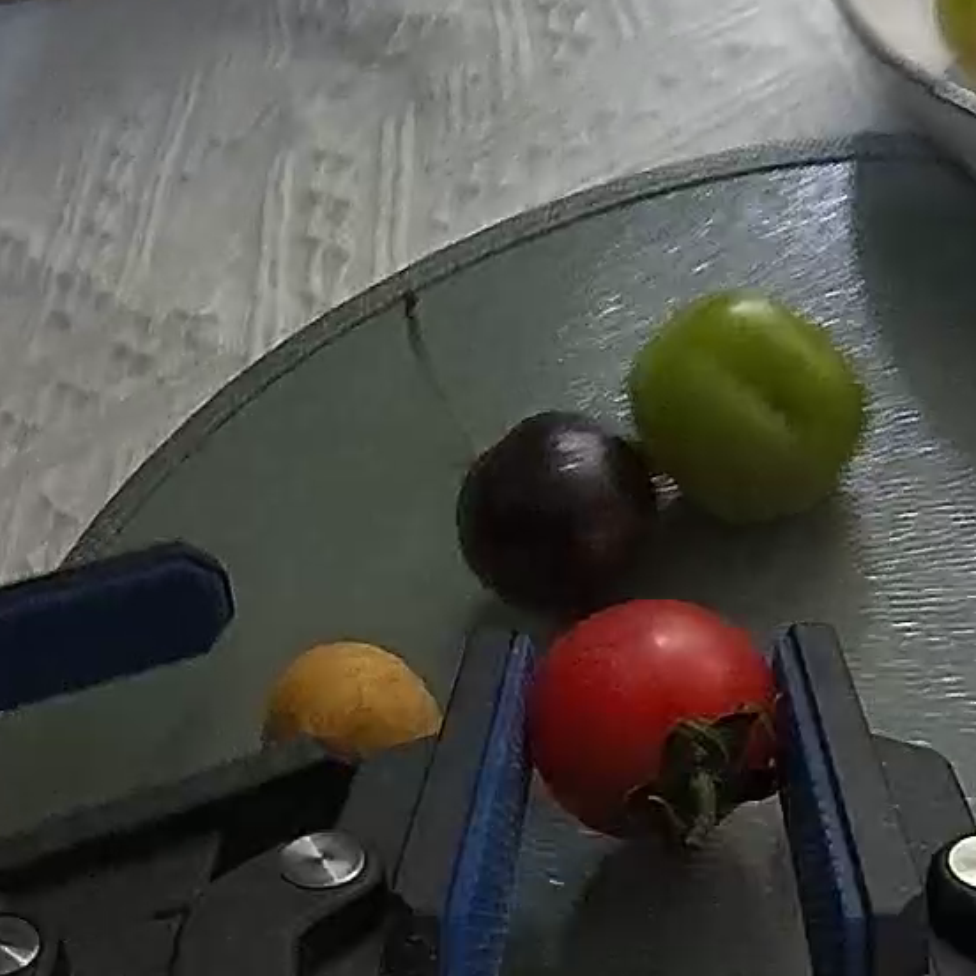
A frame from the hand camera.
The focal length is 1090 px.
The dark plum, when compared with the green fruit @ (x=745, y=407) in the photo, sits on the left.
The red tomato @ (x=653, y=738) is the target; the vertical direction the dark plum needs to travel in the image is down.
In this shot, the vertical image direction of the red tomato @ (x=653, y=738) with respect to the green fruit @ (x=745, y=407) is down.
